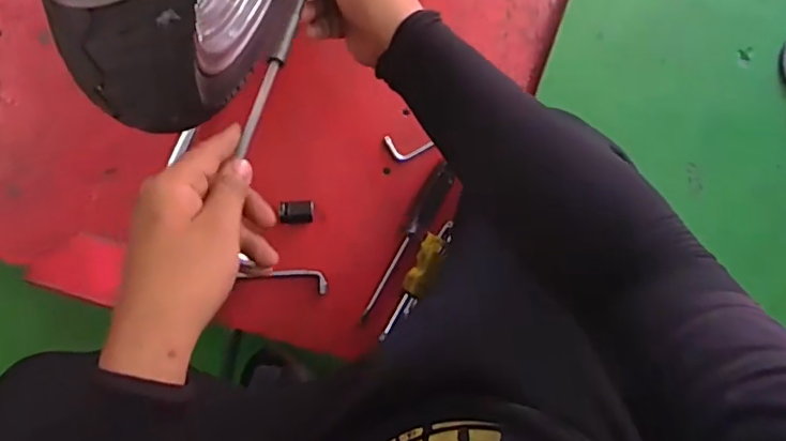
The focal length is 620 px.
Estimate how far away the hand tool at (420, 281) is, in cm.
73.3
